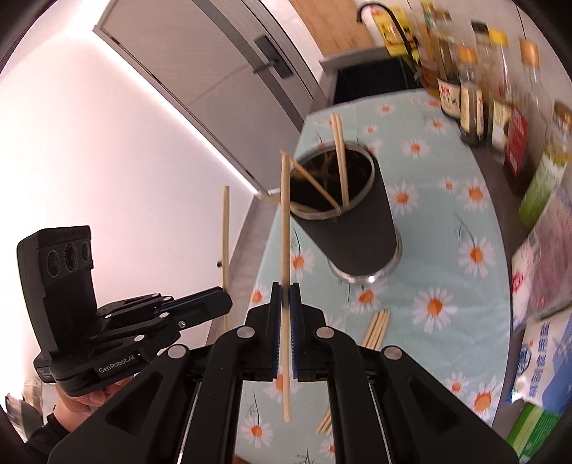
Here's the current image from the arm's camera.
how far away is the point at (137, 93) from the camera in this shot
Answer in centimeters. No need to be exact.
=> The camera is 99 centimeters from the point at (137, 93).
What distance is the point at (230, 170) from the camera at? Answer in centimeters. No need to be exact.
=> Estimated at 176 centimeters.
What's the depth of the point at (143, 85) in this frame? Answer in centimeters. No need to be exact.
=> Estimated at 101 centimeters.
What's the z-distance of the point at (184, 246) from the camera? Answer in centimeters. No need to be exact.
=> Its depth is about 142 centimeters.
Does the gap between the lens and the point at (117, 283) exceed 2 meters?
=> No.
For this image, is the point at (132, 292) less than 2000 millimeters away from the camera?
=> Yes.
